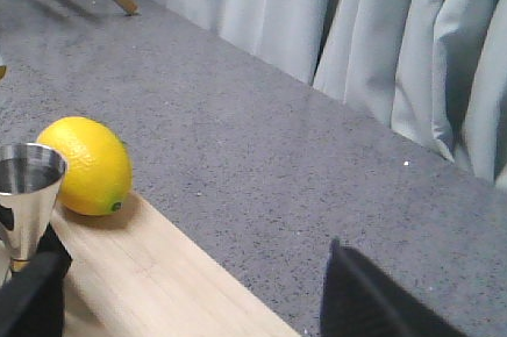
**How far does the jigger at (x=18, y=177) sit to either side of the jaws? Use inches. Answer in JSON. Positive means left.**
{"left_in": 3.8}

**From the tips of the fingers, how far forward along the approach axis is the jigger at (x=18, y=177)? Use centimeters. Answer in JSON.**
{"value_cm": 18.2}

